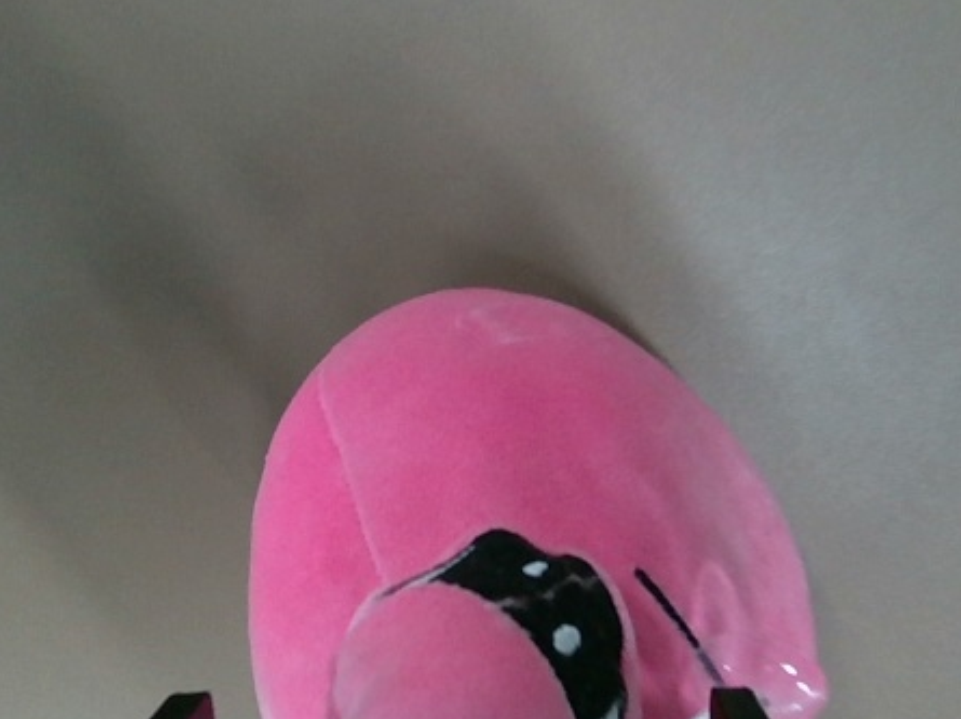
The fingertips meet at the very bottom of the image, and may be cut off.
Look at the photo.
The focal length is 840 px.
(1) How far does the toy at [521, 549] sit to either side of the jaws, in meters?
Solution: It's 0.012 m right.
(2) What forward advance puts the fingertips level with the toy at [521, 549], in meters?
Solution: 0.042 m from the fingertips.
